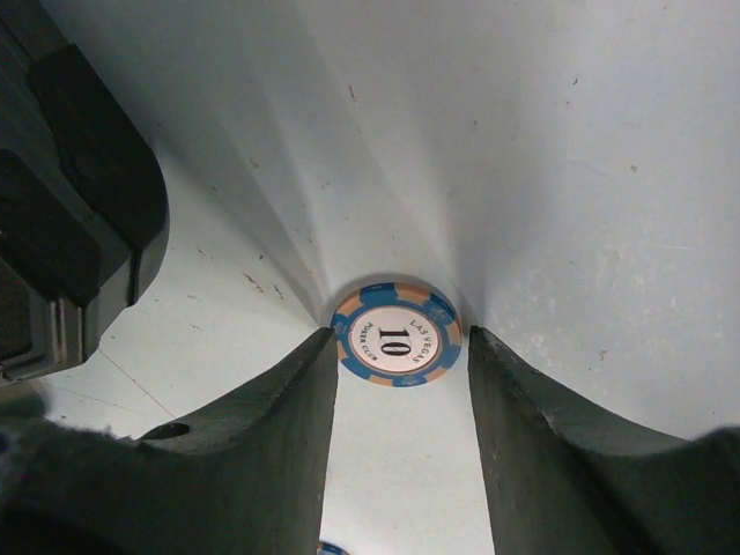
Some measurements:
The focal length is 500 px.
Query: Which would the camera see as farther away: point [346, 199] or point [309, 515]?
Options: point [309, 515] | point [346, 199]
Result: point [346, 199]
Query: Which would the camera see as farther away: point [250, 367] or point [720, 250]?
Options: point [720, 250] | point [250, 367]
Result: point [250, 367]
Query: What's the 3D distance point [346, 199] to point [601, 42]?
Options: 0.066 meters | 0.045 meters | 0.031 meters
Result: 0.066 meters
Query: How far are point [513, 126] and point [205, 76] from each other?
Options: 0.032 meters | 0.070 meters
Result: 0.070 meters
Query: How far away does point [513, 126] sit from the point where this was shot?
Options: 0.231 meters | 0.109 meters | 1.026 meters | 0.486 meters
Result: 0.109 meters
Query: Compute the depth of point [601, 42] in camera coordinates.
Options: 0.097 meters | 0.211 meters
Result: 0.097 meters
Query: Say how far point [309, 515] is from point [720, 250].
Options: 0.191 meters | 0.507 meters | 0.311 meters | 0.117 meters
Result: 0.117 meters
